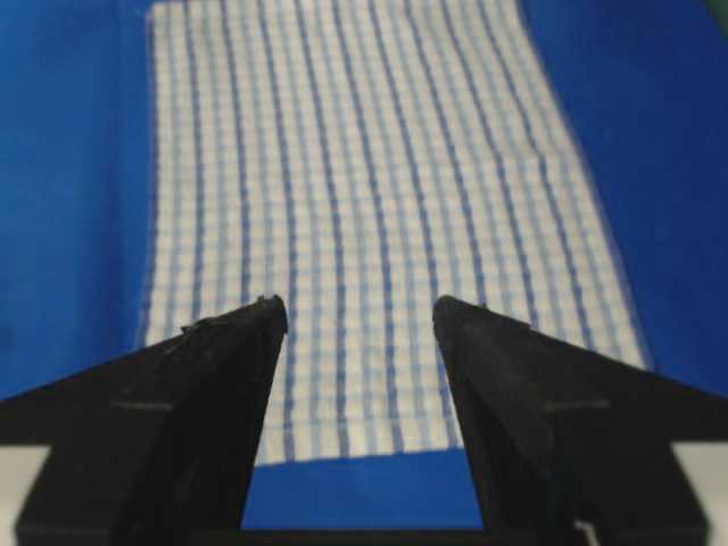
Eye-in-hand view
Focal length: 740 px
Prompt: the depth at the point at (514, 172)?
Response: ~448 mm

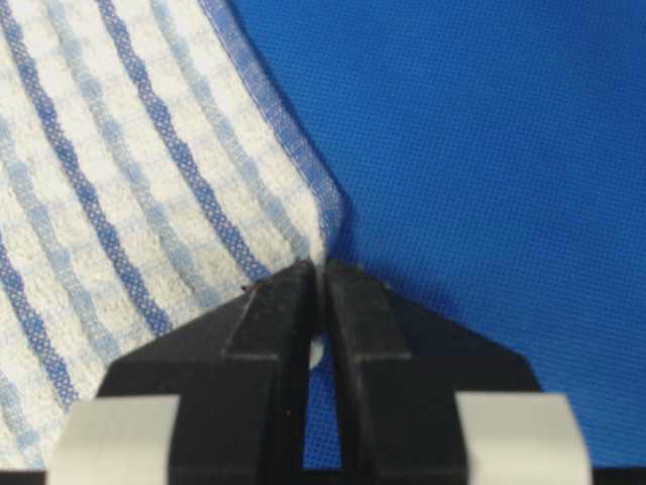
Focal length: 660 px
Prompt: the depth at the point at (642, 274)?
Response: ~154 mm

